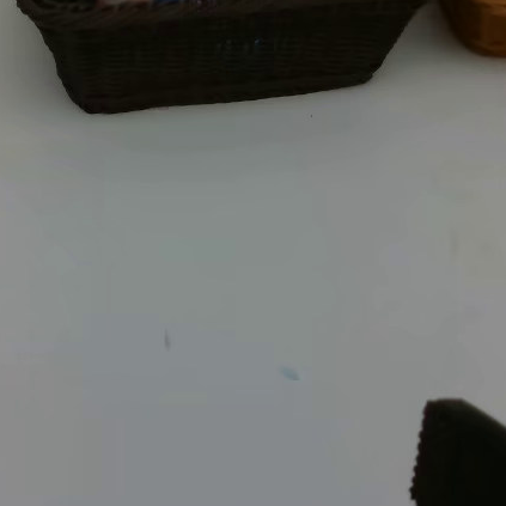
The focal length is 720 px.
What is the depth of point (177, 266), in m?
0.452
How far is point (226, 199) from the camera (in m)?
0.489
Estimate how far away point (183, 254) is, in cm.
45.8
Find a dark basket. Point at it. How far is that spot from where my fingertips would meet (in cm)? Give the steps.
Where the fingertips would meet: at (185, 427), depth ≈ 12.4 cm
Dark basket: at (225, 43), depth ≈ 46.5 cm
Ahead = object depth - fingertip depth = 46.5 - 12.4 = 34.1 cm
Right of the fingertips ≈ 3.5 cm
Down from the fingertips ≈ -16.3 cm
Total distance = √(ahead² + right² + down²) = √(34.1² + 3.5² + (-16.3)²) = 38.0 cm
